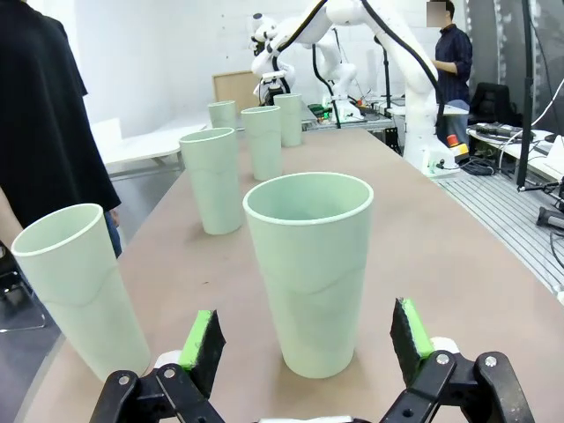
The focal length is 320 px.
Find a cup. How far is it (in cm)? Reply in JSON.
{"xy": [300, 273], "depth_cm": 19.4}
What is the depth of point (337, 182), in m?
0.243
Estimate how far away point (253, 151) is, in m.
0.705
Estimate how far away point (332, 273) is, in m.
0.195
